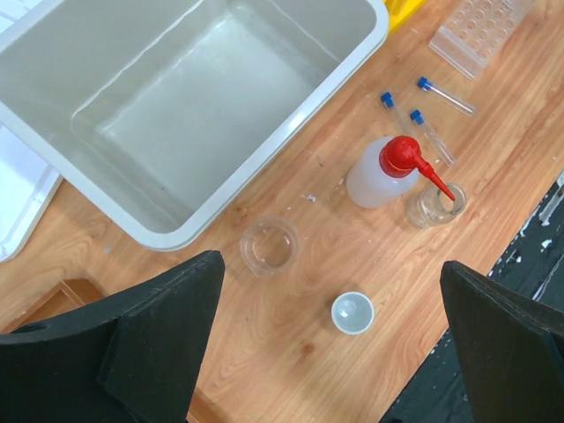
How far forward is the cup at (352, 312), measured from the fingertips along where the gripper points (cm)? 10.5 cm.
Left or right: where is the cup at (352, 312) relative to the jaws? Right.
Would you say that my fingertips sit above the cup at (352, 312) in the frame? Yes.
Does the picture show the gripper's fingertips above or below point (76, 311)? Above.
